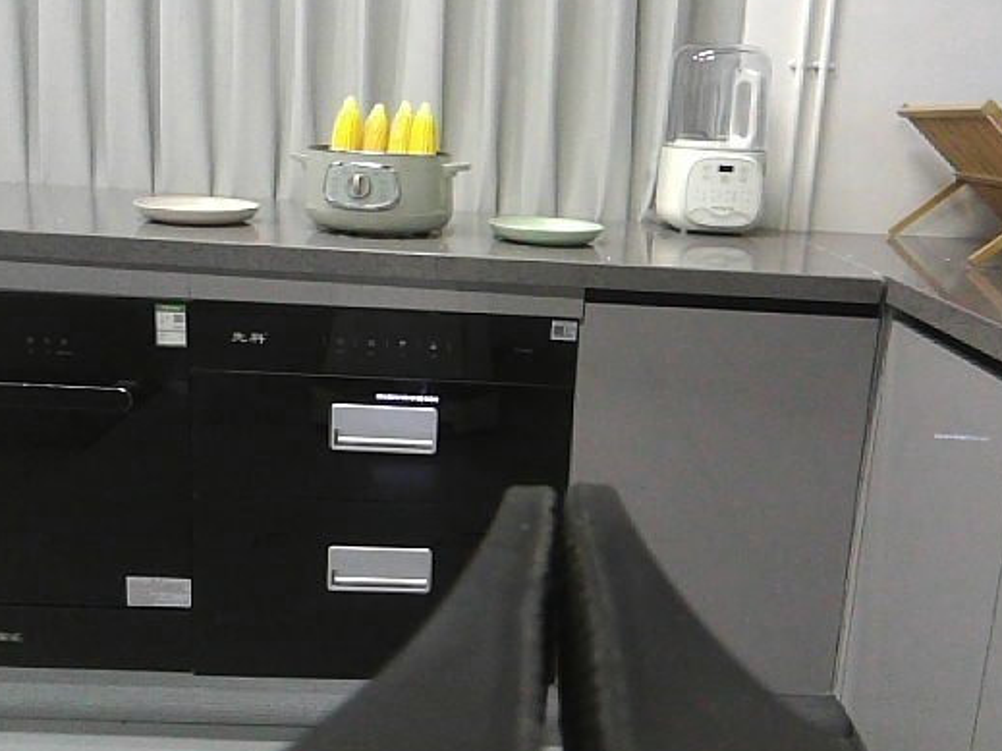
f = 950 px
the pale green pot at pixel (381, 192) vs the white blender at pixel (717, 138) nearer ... pale green pot
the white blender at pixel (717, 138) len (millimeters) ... 357
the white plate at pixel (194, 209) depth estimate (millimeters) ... 1575
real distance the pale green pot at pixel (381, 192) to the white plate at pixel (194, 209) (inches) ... 13
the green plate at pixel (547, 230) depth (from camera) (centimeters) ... 157
